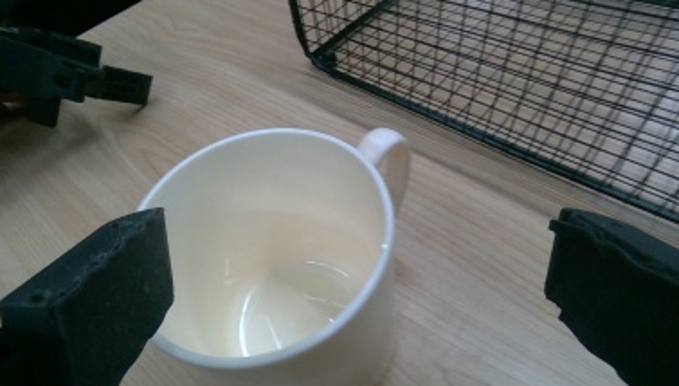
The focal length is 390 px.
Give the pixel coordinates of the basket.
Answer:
[521, 80]

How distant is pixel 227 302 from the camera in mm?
177

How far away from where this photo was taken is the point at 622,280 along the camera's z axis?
7.1cm

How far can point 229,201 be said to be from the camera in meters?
0.152

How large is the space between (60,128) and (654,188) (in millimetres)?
399

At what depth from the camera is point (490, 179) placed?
0.747 feet

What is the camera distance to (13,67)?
0.231 m

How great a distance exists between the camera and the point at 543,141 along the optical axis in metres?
0.239

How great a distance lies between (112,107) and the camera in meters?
0.312

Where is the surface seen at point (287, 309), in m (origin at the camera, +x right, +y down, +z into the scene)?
(-0.025, 0.056, 0.187)

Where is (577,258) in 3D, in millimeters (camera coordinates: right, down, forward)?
(47, 13, 79)

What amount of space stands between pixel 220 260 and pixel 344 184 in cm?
6.4

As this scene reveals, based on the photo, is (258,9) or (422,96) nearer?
(422,96)

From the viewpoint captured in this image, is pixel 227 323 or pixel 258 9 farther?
pixel 258 9

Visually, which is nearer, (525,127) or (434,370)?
(434,370)

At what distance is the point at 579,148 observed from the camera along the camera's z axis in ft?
0.761

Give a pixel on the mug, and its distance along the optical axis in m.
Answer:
[281,269], 0.196 m

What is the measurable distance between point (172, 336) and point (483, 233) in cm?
16.0
